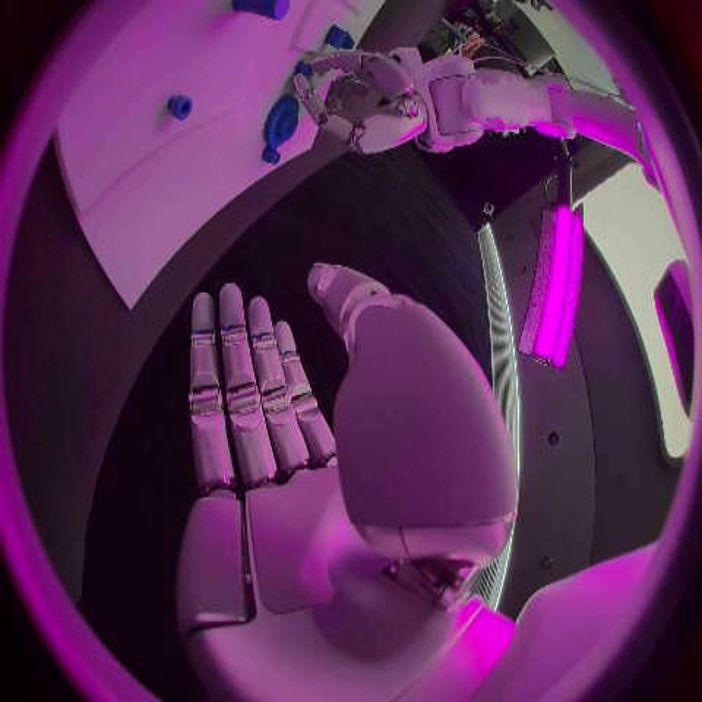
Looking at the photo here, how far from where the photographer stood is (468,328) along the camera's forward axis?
1.66m

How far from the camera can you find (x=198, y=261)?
0.23m

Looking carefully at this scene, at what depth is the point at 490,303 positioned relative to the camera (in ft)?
7.07

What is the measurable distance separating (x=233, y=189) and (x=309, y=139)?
0.20m

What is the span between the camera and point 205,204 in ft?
0.54

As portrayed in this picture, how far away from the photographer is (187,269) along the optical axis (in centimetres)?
21.1

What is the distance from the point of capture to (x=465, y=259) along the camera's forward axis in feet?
6.53

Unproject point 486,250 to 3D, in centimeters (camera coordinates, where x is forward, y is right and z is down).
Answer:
(238.2, 212.4, -120.8)

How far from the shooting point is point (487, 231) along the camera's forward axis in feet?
7.86

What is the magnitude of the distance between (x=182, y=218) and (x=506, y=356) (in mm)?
2573

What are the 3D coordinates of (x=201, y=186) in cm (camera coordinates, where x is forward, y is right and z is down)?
(14.2, -14.8, -13.5)

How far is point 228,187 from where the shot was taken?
188 mm

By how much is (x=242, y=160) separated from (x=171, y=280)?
5.85 inches

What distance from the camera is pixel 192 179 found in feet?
0.41

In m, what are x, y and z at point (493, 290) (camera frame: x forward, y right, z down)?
(2.140, 1.970, -0.644)
